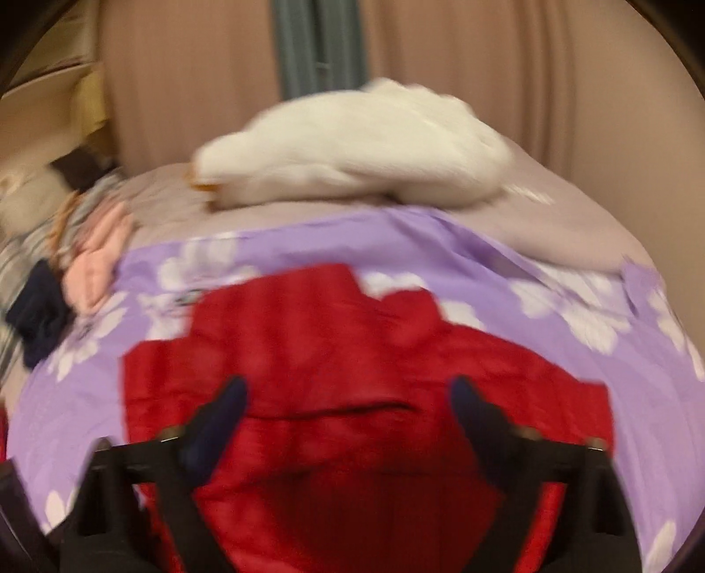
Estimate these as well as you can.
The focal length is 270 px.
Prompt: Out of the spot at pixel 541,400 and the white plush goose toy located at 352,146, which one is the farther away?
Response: the white plush goose toy located at 352,146

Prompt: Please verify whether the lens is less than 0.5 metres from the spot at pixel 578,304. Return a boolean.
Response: true

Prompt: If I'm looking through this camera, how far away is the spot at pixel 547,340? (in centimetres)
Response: 26.0 centimetres

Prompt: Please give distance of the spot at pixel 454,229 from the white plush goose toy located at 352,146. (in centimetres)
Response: 18.9 centimetres

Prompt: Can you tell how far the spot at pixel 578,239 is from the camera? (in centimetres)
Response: 32.4 centimetres

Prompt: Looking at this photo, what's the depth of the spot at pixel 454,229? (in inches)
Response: 13.3 inches

